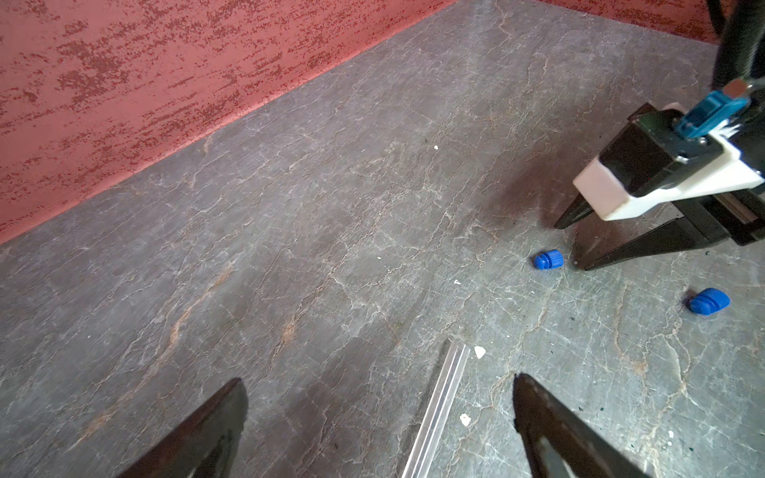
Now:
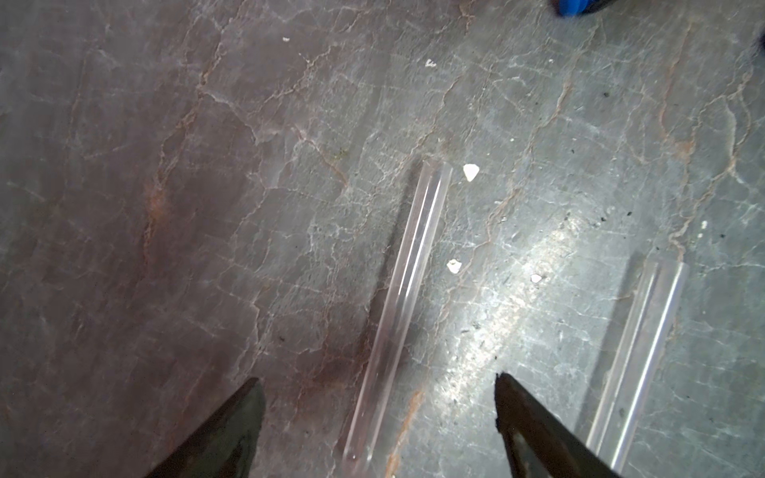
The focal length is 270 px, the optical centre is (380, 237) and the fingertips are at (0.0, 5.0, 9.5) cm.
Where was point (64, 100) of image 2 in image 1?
[263, 269]
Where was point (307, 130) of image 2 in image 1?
[381, 306]
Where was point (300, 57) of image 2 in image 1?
[384, 267]
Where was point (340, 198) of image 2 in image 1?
[393, 351]
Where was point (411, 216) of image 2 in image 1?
[438, 374]
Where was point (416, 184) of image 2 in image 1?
[443, 353]
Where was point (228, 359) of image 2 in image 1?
[297, 452]
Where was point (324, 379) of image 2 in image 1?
out of view
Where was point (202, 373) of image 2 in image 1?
[277, 458]
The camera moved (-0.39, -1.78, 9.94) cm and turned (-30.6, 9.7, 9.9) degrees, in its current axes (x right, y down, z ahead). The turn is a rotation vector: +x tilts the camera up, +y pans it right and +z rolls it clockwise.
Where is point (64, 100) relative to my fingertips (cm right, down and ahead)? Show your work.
In image 1: (263, 269)
Lens distortion: small
Without the rotation = (263, 269) rotated by (30.6, -9.7, -9.9) degrees = (188, 143)
Parallax in x = 188 − 64 = 124 px
Pixels from centre = 188 − 380 = -192 px
Depth = (focal length × move right − pixels from centre × move ahead) / parallax = (270 × (-0.39) − (-192) × 9.94) / 124 = (-105.3 − (-1908.48)) / 124 = 1803.18 / 124 = 14.5 cm
Right of the camera ≈ -17.1 cm
Down from the camera ≈ -7.0 cm
Offset = (right, down, depth) − fingertips = (-17.1, -7.0, 14.5) − (0.0, 5.0, 9.5) = (-17.1, -12.0, 5.0) cm
Between the fingers? no
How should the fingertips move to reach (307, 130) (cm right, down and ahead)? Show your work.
In image 1: (381, 306)
Lens distortion: small, but non-square pixels can throw off triangulation
Depth by eye ≈ 14.6 cm
Right of the camera ≈ -4.0 cm
Down from the camera ≈ -5.4 cm
Offset = (right, down, depth) − fingertips = (-4.0, -5.4, 14.6) − (0.0, 5.0, 9.5) = (-4.0, -10.4, 5.1) cm
Between the fingers? no
